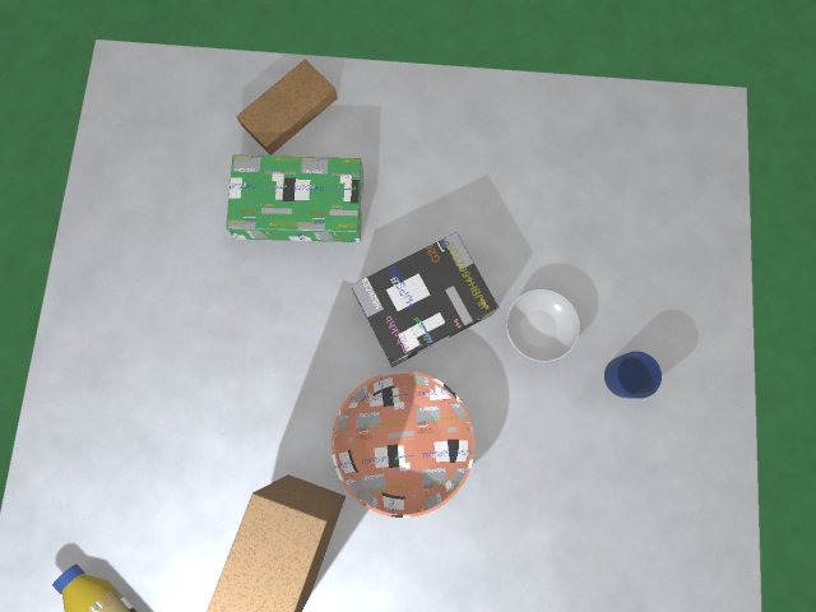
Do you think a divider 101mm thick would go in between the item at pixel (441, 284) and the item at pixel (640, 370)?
yes
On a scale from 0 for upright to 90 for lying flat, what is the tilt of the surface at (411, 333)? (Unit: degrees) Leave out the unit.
90
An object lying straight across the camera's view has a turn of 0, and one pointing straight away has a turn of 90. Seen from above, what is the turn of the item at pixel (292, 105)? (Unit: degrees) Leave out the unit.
43
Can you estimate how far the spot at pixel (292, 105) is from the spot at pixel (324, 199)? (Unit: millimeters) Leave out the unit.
148
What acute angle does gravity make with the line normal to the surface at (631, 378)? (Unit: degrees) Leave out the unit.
0
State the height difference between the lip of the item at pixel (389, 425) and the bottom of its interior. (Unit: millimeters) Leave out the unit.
50
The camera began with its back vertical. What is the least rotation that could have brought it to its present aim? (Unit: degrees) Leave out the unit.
79
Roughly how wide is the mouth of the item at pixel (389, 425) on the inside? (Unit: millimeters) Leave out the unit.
156
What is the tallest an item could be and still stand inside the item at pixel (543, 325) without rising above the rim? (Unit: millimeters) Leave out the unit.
25
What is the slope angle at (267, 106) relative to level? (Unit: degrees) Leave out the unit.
0
